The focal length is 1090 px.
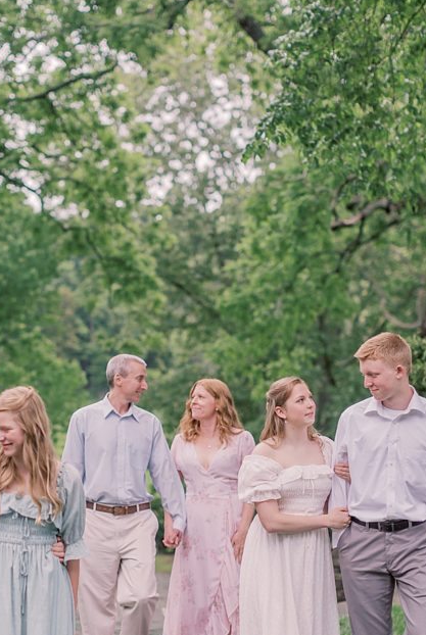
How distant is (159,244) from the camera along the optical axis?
2242 cm

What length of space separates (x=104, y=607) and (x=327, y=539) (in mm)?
1876

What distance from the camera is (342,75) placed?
31.0ft

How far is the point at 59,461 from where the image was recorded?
4.84 m

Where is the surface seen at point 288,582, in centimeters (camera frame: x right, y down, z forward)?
(38, 135, 548)

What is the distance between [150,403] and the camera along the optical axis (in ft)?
91.0

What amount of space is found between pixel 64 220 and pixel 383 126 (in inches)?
514

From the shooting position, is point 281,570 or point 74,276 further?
point 74,276

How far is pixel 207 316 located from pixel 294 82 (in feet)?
59.4

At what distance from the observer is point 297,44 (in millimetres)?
9257

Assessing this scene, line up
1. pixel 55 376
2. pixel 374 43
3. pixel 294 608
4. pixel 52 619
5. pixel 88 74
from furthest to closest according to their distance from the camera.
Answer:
pixel 55 376 > pixel 88 74 > pixel 374 43 > pixel 294 608 > pixel 52 619

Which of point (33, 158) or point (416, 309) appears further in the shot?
point (416, 309)

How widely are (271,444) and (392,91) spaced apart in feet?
17.1

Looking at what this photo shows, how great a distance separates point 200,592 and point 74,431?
136 cm

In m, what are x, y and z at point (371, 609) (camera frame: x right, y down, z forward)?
(0.83, 1.53, 5.66)

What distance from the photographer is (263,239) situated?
18.9m

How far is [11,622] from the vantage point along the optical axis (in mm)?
4457

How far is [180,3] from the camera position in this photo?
57.1 feet

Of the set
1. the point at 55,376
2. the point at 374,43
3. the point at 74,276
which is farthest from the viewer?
the point at 74,276

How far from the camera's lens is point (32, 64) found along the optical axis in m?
18.0

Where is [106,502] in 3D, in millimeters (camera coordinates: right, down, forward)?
(-686, 1199, 6951)

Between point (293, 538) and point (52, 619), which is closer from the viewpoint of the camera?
point (52, 619)

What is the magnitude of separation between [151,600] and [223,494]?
0.84 metres
